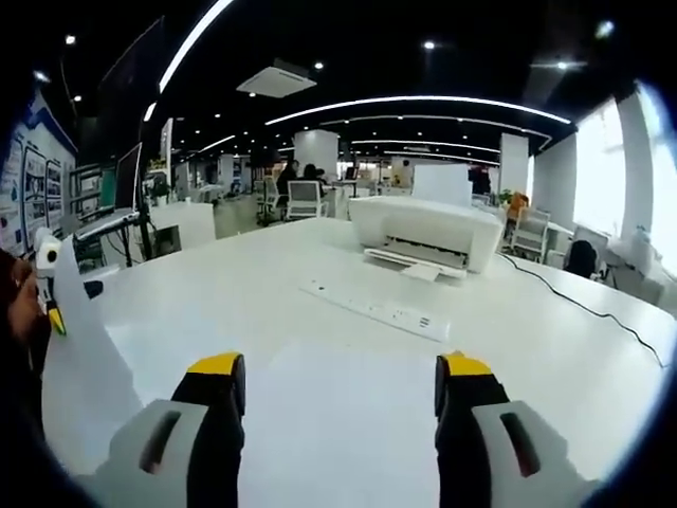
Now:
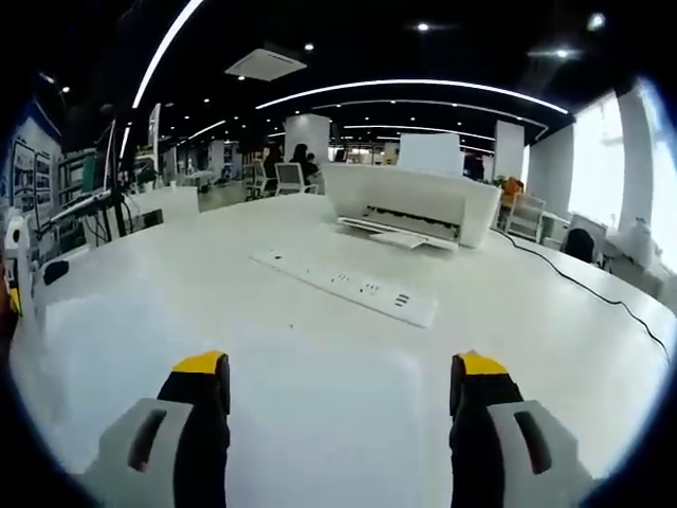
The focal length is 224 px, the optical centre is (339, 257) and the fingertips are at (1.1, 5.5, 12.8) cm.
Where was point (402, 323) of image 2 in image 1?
[426, 339]
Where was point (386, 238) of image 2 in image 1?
[412, 273]
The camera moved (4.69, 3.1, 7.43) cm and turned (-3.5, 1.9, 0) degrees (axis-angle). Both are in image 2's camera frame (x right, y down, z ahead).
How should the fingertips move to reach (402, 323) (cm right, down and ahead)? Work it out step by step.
Same point in image 1: (426, 339)
Lens distortion: too large to triangulate
Depth: about 21.6 cm
Right of the camera: about 6.5 cm
Down from the camera: about 6.8 cm
From the fingertips = (right, down, depth) - fingertips = (6.5, 6.8, 21.6) - (1.1, 5.5, 12.8) = (5.4, 1.3, 8.8) cm
Is that point where the fingertips would close? no
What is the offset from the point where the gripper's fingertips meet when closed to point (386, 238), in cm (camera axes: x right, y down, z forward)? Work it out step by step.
Same point in image 1: (412, 273)
Lens distortion: small
Without the rotation = (412, 273) rotated by (3.5, -1.9, 0) degrees = (404, 259)
Disparity in y = 259 - 238 = 21 px
Pixels from centre = 259 - 257 = 2 px
Depth = (focal length * move down - pixels from centre * move ahead) / disparity = (224 * 3.1 - 2 * 7.43) / 21 = (694.4 - 14.86) / 21 = 679.54 / 21 = 32.4 cm
Right of the camera: about 7.0 cm
Down from the camera: about -2.7 cm
From the fingertips = (right, down, depth) - fingertips = (7.0, -2.7, 32.4) - (1.1, 5.5, 12.8) = (5.9, -8.2, 19.6) cm
Is that point where the fingertips would close? no
